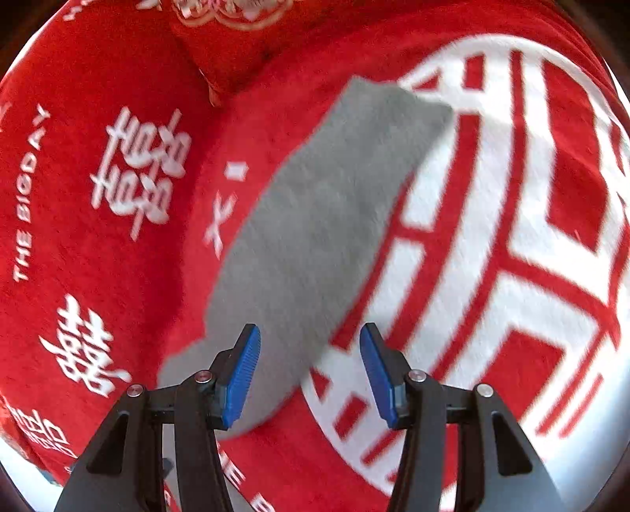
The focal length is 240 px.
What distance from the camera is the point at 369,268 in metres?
0.13

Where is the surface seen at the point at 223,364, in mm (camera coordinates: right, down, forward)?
(-34, 39, 85)

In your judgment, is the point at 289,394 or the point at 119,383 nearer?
the point at 289,394

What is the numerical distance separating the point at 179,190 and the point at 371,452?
1.285 ft

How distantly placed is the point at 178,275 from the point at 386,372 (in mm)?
387

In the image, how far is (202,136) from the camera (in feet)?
0.98

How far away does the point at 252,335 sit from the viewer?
111 millimetres

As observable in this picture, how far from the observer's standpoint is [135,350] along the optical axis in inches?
14.21

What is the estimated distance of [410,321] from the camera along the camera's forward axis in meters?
0.11

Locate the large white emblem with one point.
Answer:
(512, 256)

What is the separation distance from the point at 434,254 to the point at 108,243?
412mm

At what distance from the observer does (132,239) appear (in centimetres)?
30.0

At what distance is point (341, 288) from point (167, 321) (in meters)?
0.39

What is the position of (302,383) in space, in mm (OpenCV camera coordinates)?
(-6, 88, 163)

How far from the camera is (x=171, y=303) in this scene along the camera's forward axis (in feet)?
1.24

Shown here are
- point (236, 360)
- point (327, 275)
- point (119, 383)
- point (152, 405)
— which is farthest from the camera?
point (119, 383)

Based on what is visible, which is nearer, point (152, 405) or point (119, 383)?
point (152, 405)

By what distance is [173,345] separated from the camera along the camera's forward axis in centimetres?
38.1
